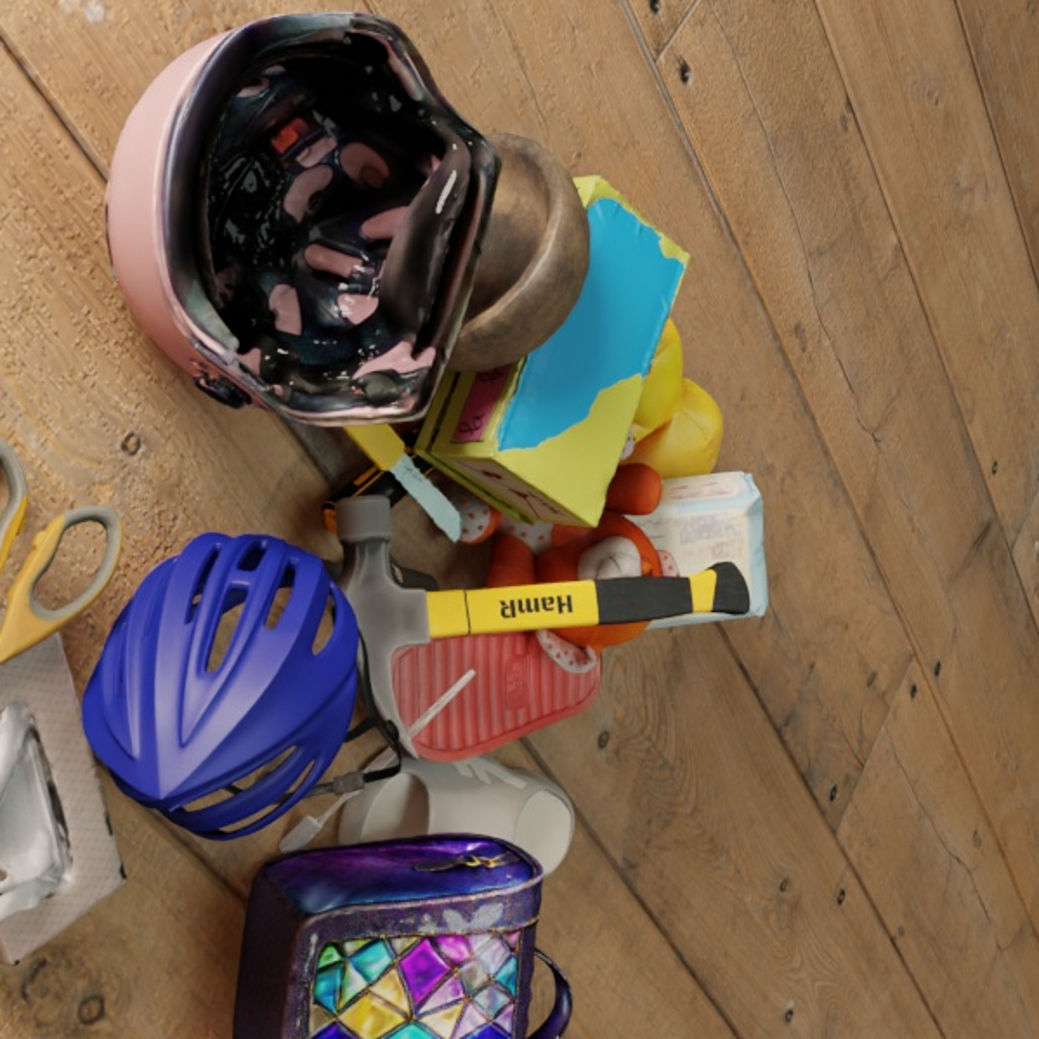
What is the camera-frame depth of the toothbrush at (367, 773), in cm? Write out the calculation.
Opposite edges: (279, 851), (473, 671)
Real size across the line of sight ≈ 18.0 cm
Size in the image = √((473 − 279)² + (851 − 671)²) = 265 px
Focal length ≈ 1590 px
Depth = focal length × real size / size in the image = 1590 × 18.0 / 265 = 108.0 cm
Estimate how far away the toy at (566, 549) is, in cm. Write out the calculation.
Opposite edges: (624, 461), (624, 643)
Real size across the line of sight ≈ 13.5 cm
Size in the image = 643 − 461 = 182 px
Depth = focal length × real size / size in the image = 1590 × 13.5 / 182 = 117.9 cm
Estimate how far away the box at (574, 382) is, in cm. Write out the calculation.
Opposite edges: (662, 234), (489, 504)
Real size across the line of sight ≈ 22.3 cm
Size in the image = √((662 − 489)² + (504 − 234)²) = 321 px
Depth = focal length × real size / size in the image = 1590 × 22.3 / 321 = 110.5 cm
